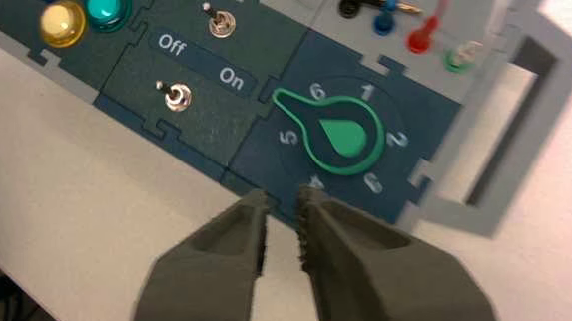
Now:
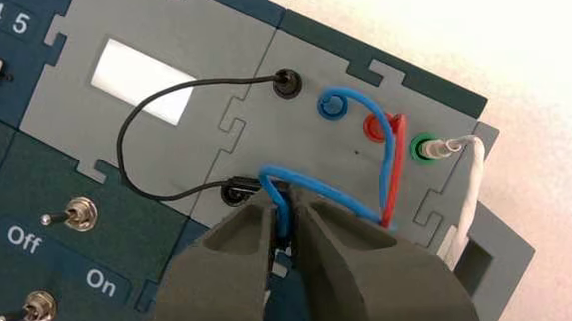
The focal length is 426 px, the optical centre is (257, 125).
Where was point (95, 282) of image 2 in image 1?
[226, 78]
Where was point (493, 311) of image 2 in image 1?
[560, 106]
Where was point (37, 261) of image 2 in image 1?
[180, 61]
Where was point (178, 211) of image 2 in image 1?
[301, 23]
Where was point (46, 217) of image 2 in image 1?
[206, 5]
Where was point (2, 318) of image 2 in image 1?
[159, 82]
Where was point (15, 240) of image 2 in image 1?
[164, 45]
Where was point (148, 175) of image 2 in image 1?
out of view
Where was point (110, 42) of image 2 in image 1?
out of view
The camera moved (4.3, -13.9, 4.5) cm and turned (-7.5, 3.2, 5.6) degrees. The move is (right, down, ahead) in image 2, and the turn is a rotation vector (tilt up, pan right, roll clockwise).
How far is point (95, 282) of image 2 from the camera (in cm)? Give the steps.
Match in image 1: (226, 78)
Lens distortion: small
Corrected for the turn = (226, 78) rotated by (7.5, -3.2, -5.6) degrees = (194, 25)
Disparity in y = 25 − 282 = -257 px
Pixels from centre = 25 − 125 = -100 px
Depth = (focal length × move down − pixels from centre × move ahead) ÷ disparity = (426 × (-13.9) − (-100) × 4.5) ÷ (-257) = (-5921.4 − (-450)) ÷ (-257) = -5471.4 ÷ (-257) = 21.3 cm
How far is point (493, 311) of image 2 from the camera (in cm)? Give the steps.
Match in image 1: (560, 106)
Lens distortion: small
Corrected for the turn = (560, 106) rotated by (7.5, -3.2, -5.6) degrees = (525, 23)
Disparity in y = 23 − 311 = -288 px
Pixels from centre = 23 − 125 = -102 px
Depth = (focal length × move down − pixels from centre × move ahead) ÷ disparity = (426 × (-13.9) − (-102) × 4.5) ÷ (-288) = (-5921.4 − (-459)) ÷ (-288) = -5462.4 ÷ (-288) = 19.0 cm
